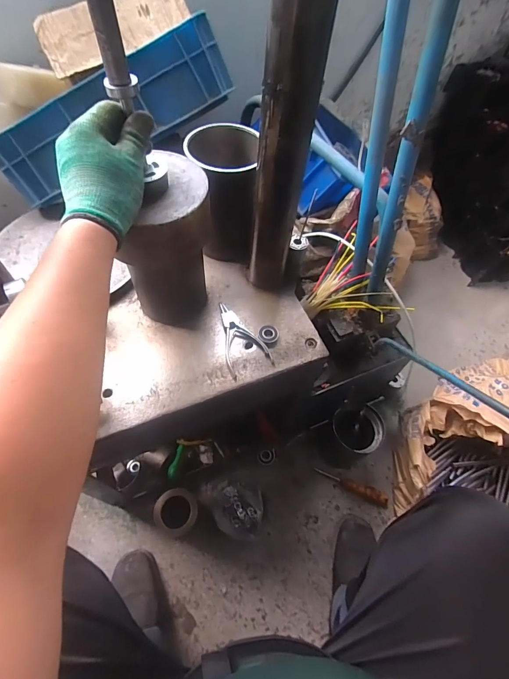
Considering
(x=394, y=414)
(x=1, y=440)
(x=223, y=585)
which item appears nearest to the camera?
(x=1, y=440)

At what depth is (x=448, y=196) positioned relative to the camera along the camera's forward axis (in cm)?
131.2

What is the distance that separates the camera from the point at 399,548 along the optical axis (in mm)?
425

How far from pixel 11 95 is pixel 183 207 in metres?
0.516

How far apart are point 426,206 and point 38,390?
4.403 feet

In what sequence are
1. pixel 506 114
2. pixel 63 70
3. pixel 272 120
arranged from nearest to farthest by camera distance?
1. pixel 272 120
2. pixel 63 70
3. pixel 506 114

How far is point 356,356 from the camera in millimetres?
762

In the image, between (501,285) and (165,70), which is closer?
(165,70)

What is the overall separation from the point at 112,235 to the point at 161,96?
414mm

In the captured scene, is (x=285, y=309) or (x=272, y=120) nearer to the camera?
(x=272, y=120)

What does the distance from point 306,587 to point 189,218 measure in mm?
796

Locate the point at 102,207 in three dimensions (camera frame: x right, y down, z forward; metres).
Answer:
(-0.143, -0.124, 0.326)

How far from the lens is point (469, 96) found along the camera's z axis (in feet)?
3.724

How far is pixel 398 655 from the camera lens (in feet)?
1.273

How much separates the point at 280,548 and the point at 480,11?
1.611m

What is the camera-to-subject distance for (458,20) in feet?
3.484

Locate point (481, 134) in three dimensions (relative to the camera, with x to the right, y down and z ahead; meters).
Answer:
(0.749, -0.675, 1.145)

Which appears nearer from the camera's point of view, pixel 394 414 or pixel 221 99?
pixel 221 99

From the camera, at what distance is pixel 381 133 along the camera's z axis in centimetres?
49.6

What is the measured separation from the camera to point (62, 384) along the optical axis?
9.25 inches

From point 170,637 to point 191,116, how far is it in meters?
1.013

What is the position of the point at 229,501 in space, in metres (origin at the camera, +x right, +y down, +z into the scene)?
(-0.060, 0.384, 0.824)

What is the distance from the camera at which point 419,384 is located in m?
0.972
